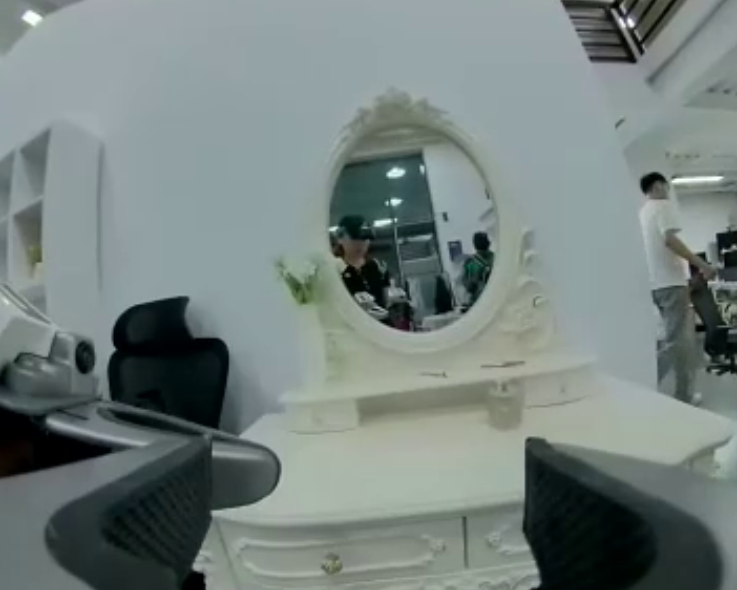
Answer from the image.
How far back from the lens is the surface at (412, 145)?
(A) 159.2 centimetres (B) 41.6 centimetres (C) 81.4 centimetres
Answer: C
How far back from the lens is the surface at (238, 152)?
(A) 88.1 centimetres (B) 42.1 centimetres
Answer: A
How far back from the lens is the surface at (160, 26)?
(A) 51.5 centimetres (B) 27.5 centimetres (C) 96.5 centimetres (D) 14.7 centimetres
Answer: C
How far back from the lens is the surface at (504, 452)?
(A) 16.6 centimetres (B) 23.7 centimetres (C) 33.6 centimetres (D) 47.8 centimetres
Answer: D
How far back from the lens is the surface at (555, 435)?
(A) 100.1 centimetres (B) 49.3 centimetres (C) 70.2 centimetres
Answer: B
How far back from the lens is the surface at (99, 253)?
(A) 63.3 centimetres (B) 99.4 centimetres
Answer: B
